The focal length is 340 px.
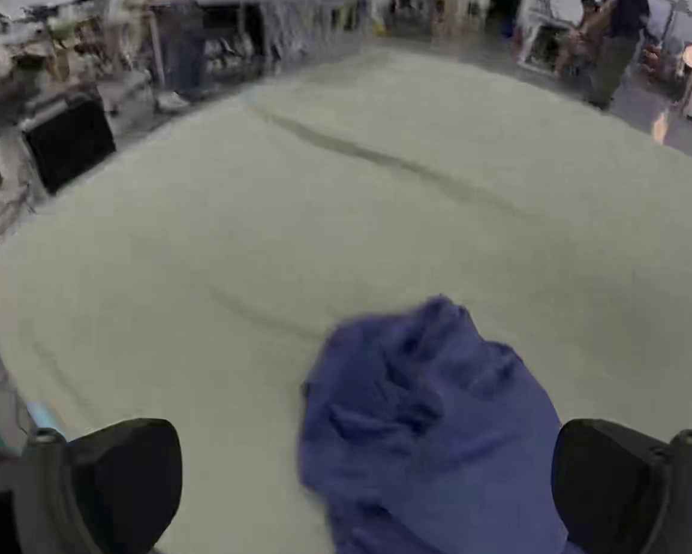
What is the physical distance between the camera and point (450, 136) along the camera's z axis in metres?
0.59

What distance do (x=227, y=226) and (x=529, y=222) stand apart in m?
0.41

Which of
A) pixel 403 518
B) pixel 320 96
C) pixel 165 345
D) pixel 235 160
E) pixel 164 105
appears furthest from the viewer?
pixel 164 105

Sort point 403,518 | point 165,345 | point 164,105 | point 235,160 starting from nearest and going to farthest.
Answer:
point 403,518
point 165,345
point 235,160
point 164,105

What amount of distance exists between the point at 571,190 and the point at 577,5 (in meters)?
6.57

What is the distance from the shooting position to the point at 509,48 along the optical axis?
4.25 metres

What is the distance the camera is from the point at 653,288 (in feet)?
1.16

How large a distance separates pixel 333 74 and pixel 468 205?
2.075 ft

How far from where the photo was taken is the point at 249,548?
18.7cm

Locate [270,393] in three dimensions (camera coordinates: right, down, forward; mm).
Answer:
(-63, 97, 269)

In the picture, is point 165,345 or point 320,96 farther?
point 320,96

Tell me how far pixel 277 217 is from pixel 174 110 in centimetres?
185.7

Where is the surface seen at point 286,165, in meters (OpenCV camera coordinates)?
(-0.091, -0.168, 0.494)

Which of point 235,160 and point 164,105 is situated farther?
point 164,105

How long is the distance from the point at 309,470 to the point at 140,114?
93.10 inches

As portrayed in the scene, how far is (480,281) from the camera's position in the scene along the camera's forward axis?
0.35 metres

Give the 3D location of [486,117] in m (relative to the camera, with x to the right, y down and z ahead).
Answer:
(0.322, -0.367, 0.687)

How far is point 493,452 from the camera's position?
0.733ft

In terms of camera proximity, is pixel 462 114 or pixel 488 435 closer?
pixel 488 435

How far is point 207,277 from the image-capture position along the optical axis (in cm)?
34.6

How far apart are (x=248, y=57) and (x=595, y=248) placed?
114.96 inches

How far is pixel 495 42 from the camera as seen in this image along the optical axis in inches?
174.73

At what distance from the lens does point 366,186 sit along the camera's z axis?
46.4 cm
